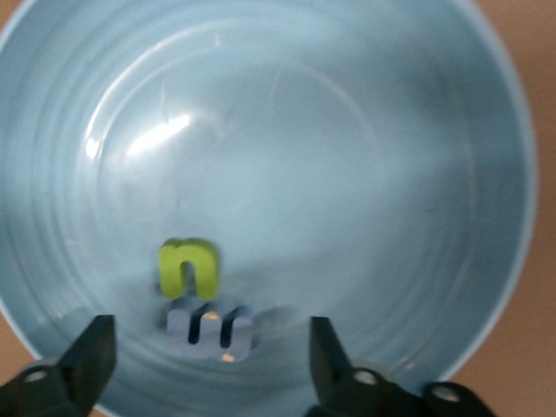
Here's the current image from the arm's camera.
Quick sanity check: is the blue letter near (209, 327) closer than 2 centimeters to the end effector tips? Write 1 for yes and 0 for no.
1

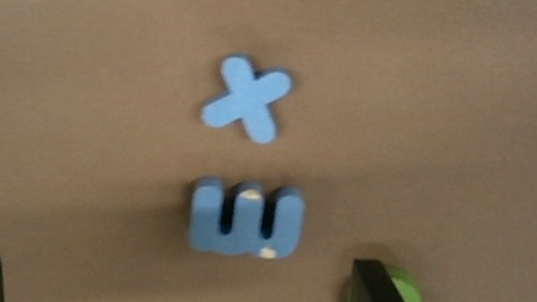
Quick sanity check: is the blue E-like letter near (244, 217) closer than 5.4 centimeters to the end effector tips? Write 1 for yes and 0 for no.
1

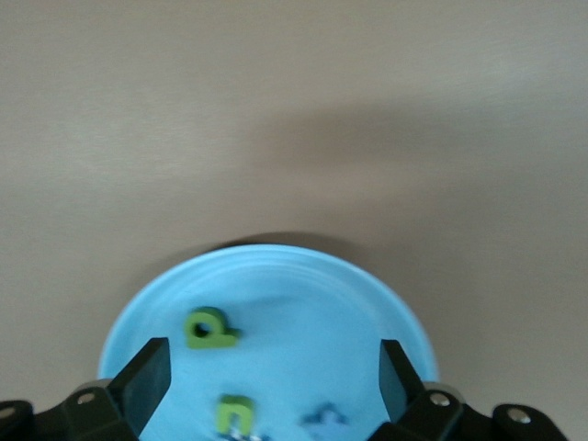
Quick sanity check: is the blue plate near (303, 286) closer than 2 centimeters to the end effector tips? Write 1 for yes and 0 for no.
0

